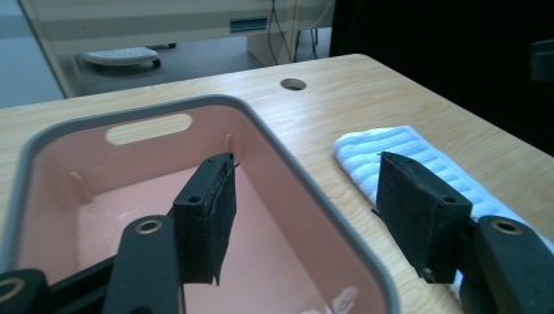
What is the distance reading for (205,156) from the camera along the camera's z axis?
0.340 m

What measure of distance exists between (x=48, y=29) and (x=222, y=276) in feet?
4.391

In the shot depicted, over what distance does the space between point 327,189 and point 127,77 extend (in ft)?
5.686

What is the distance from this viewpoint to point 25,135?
370 millimetres

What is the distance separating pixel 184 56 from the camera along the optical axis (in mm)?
1970

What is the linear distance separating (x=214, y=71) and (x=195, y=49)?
40.0cm

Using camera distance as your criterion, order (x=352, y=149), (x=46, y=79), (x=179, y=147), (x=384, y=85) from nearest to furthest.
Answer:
1. (x=179, y=147)
2. (x=352, y=149)
3. (x=384, y=85)
4. (x=46, y=79)

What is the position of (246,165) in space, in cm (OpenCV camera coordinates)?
(-3.6, 1.0, 32.8)

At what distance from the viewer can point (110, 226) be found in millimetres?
273

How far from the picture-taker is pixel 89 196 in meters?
0.286

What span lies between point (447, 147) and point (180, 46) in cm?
209.7

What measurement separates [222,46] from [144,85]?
0.765 m

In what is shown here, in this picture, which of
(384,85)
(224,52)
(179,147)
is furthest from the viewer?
(224,52)

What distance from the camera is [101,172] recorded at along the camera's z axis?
28.8 cm

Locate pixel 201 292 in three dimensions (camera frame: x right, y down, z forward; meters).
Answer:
(-0.063, 0.112, 0.235)

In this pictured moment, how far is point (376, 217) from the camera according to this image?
0.310m

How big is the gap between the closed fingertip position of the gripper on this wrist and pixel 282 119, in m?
0.334

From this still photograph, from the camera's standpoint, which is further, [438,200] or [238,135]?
[238,135]

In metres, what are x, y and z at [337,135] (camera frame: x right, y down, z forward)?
(0.089, -0.032, 0.419)

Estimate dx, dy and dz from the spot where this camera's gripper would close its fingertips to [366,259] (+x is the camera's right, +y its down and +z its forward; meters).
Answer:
(0.046, 0.062, 0.065)

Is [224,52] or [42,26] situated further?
[224,52]

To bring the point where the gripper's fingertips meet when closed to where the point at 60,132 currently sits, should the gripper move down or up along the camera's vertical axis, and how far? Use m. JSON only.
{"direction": "up", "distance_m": 0.024}

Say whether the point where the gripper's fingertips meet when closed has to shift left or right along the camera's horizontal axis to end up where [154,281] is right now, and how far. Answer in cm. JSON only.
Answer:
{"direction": "left", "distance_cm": 3.2}

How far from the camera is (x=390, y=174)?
0.093 metres

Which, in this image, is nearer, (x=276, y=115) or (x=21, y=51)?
(x=276, y=115)

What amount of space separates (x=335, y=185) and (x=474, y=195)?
0.158 m

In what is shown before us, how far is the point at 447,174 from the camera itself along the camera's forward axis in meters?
0.345
